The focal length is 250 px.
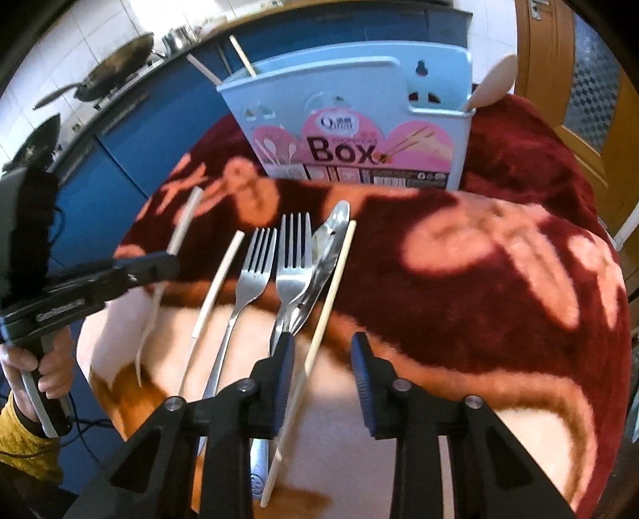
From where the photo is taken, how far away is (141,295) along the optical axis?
0.20 metres

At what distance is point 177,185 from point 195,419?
31.2 cm

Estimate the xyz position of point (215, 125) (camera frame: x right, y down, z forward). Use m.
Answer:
(-0.190, -0.276, 0.355)

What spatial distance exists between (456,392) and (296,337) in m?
0.10

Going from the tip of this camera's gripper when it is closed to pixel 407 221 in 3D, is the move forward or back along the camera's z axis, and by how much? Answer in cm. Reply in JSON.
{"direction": "forward", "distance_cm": 3.0}

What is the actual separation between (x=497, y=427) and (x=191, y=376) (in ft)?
0.57

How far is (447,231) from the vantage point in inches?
5.81

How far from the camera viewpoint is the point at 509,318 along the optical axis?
0.11 metres

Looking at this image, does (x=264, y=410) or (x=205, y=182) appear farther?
(x=205, y=182)

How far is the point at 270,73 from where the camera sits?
0.387 feet

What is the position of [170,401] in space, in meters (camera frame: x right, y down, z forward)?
(-0.051, 0.042, 0.064)

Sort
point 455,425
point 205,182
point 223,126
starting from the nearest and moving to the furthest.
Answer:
point 455,425
point 205,182
point 223,126

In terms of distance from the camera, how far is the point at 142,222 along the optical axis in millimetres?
263

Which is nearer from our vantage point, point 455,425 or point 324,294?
point 455,425

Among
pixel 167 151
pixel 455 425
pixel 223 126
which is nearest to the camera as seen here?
pixel 455 425

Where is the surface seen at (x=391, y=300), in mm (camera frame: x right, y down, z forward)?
(41, 13, 136)

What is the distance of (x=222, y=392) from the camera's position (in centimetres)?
7.3

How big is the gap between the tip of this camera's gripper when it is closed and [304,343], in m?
0.01

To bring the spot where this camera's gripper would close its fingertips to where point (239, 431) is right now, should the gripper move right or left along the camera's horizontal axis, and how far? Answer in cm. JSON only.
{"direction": "left", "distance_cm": 2.4}

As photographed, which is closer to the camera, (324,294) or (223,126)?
(324,294)

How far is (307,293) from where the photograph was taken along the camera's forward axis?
0.473 ft

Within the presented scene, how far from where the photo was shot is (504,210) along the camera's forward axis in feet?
0.46

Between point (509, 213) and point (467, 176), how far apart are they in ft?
0.22

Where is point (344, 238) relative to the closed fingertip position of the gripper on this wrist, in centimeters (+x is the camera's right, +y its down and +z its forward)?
(1.5, -6.2, 2.9)

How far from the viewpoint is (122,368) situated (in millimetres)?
161

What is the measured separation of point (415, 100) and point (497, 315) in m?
0.18

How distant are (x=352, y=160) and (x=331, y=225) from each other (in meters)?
0.06
